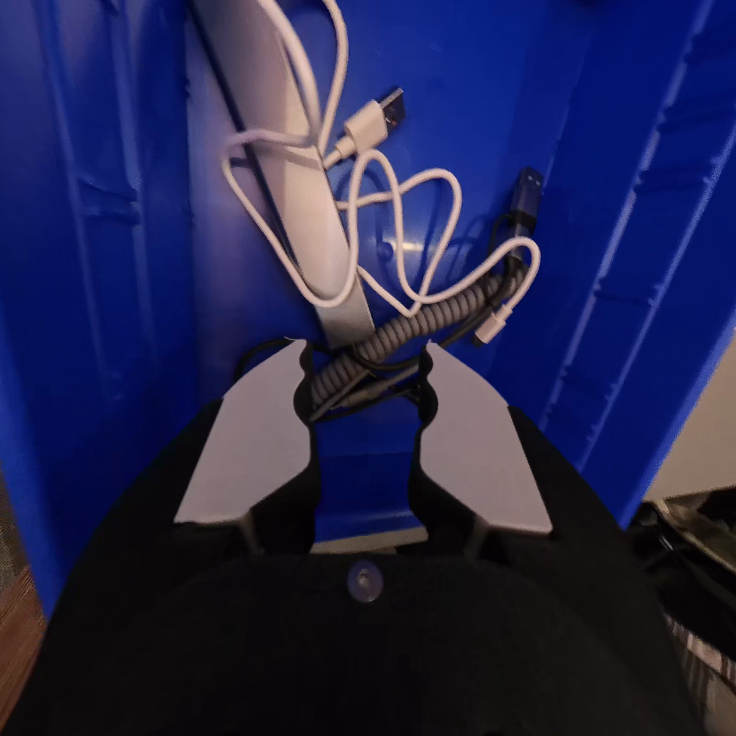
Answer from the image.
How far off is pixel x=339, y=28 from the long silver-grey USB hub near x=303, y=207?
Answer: 6.9 centimeters
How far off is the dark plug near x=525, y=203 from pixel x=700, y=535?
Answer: 68.3 centimeters
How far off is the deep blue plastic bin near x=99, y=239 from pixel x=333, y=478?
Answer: 15.7 centimeters
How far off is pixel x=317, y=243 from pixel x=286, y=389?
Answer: 7.2 centimeters
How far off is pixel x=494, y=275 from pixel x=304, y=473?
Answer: 15.1 centimeters
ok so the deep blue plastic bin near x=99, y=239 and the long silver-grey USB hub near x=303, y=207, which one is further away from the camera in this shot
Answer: The long silver-grey USB hub
